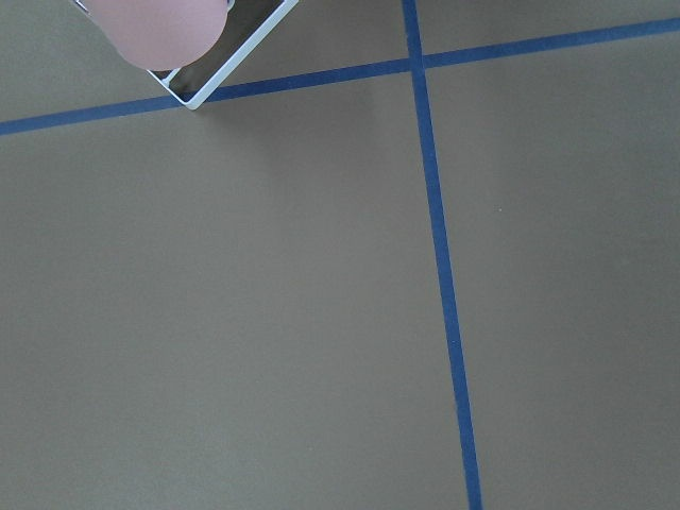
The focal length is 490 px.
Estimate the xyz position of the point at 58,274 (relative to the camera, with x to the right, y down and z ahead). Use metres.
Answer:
(-0.216, 0.013, 0.378)

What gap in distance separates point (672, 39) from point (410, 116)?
19.3 centimetres

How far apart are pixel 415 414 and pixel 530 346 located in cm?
9.7

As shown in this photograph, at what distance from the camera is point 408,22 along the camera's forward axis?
36.1 centimetres

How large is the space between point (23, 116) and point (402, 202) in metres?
0.297

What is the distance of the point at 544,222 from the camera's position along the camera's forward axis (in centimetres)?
35.7

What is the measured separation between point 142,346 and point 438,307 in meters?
0.224

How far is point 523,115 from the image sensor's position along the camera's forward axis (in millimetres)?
357

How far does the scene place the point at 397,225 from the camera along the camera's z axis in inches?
14.30

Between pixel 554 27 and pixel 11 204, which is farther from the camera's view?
pixel 11 204

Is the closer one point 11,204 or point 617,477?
point 617,477

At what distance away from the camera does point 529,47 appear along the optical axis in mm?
356

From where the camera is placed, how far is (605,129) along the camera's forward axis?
354mm

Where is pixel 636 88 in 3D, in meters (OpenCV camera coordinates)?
(0.212, -0.121, 0.352)

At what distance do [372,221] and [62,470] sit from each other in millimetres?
306

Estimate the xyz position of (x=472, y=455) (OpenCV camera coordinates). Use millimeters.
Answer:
(97, 145, 362)

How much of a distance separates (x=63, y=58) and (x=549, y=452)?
18.43 inches

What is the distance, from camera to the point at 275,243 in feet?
1.209

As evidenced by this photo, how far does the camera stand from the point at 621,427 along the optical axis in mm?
356

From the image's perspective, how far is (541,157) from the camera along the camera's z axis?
14.04 inches
